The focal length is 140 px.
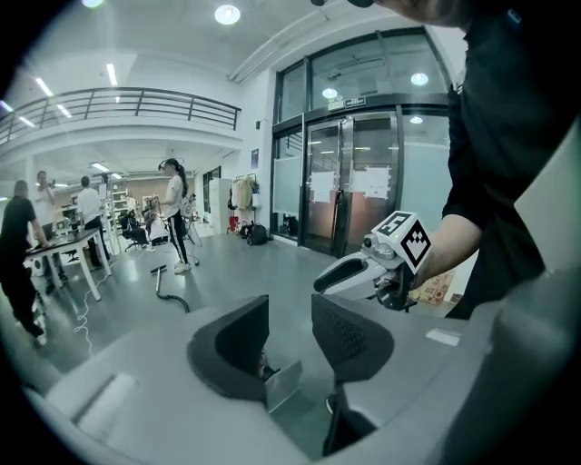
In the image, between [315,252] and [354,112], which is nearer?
[354,112]

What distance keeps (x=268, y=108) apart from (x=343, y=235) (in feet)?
10.67

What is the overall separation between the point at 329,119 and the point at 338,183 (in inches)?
45.70

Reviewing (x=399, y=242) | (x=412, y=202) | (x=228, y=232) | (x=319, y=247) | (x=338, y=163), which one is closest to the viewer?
(x=399, y=242)

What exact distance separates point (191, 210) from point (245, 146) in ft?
8.12

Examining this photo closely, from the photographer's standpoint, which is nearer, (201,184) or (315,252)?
(315,252)

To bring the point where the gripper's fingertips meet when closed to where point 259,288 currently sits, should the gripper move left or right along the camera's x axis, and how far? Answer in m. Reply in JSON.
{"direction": "left", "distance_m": 0.365}

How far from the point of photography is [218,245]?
2.71 m

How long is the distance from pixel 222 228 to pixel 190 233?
2185 mm

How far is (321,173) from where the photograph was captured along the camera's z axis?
2.29m

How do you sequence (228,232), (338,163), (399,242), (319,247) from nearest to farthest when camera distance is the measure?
(399,242) < (338,163) < (319,247) < (228,232)

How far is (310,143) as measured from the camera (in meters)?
2.33

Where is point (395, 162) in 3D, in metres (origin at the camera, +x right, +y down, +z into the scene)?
(1.448, -0.926, 1.488)

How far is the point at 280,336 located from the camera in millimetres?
927

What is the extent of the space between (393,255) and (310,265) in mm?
2007

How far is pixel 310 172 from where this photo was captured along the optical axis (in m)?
2.45

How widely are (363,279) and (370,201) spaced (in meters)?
2.05

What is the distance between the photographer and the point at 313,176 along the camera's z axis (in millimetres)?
2409

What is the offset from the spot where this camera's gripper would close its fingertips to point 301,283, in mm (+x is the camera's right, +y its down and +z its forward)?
(145, 625, 1525)

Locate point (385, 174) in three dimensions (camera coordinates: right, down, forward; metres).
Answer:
(1.347, -0.771, 1.622)

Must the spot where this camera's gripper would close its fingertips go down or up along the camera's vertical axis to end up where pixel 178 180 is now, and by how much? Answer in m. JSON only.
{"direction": "up", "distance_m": 0.651}

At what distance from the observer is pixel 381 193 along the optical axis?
1.71m

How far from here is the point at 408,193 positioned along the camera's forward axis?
1484 millimetres

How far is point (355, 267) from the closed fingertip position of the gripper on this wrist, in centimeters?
16.9

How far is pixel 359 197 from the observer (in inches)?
76.32

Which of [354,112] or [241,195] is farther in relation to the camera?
[241,195]

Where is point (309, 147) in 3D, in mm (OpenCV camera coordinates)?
(369, -1555, 2354)
